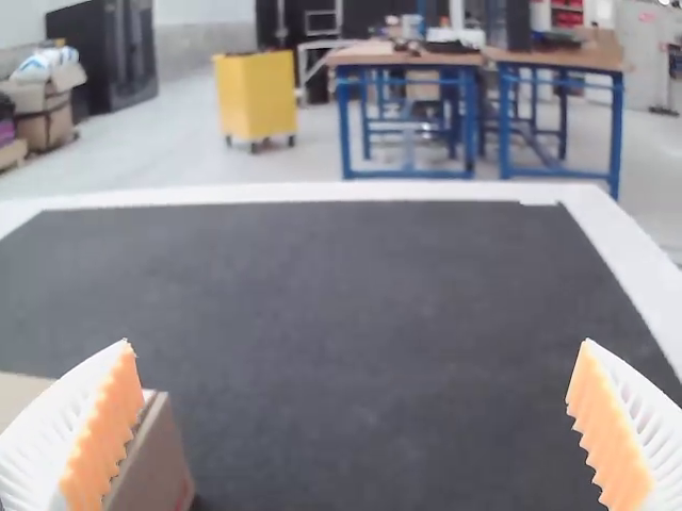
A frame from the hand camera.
(1) Which object has the greater depth, the point at x=104, y=125 or the box at x=150, y=463?
Solution: The farther one is the point at x=104, y=125.
(2) Give an estimate of the distance between the point at x=615, y=232 and the box at x=150, y=463. Use m. No need to be exact.
Solution: I get 0.76m.
(3) how much further back is the point at x=59, y=167 compared to the point at x=615, y=232
Use m. No need to be exact.
Solution: That's about 3.36m.
(4) Need to know the nearer one: the point at x=557, y=455 or the point at x=158, y=399.
Solution: Going with the point at x=158, y=399.
